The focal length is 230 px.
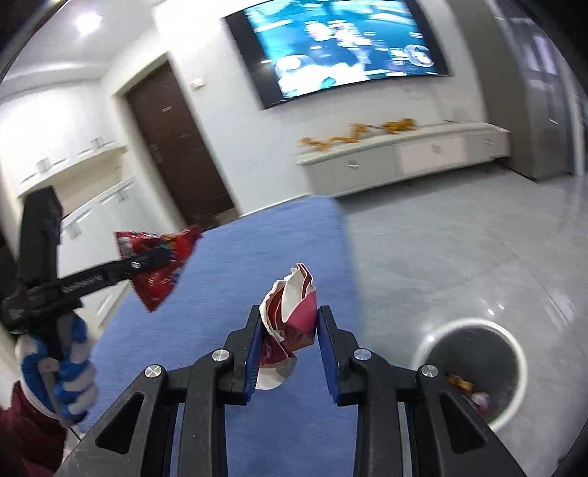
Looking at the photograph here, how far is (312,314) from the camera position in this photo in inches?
4.60

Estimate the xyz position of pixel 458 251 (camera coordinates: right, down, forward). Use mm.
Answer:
(761, -15, 817)

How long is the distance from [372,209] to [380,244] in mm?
396

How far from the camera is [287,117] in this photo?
1377 millimetres

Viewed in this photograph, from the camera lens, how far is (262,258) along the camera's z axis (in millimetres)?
406

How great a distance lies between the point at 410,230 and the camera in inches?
41.87

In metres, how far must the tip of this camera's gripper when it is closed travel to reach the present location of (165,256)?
0.140

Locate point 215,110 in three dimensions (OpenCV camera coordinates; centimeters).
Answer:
(-55.2, -106.2, 134.9)

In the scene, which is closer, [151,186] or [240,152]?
[240,152]

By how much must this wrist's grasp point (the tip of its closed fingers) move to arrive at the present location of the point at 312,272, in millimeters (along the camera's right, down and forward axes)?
(30, -12, 194)

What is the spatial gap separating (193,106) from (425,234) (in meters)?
1.772

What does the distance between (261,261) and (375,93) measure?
1.579 m

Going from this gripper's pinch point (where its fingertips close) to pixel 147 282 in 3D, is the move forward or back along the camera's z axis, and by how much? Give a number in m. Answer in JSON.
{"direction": "forward", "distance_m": 0.052}

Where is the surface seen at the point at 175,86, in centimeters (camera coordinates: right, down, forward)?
(-119.6, -175.3, 162.6)

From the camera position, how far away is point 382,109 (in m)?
1.292

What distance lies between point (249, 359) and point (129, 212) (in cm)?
239.6

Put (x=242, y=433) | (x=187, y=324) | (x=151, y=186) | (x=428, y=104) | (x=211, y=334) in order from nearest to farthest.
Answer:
1. (x=242, y=433)
2. (x=211, y=334)
3. (x=187, y=324)
4. (x=428, y=104)
5. (x=151, y=186)

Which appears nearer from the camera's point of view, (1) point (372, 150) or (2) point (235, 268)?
(2) point (235, 268)

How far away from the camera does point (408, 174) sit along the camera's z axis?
131.3cm

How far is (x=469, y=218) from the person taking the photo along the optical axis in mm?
948

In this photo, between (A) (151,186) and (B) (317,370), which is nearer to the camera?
(B) (317,370)

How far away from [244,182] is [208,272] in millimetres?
1398

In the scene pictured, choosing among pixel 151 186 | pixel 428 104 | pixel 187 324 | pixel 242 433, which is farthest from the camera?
pixel 151 186

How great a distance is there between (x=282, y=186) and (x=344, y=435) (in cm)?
170.3

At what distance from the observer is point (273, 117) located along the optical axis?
138.0 centimetres

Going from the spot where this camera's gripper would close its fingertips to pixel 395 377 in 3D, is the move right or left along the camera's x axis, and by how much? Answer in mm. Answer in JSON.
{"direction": "right", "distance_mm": 37}

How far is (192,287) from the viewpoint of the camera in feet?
1.366
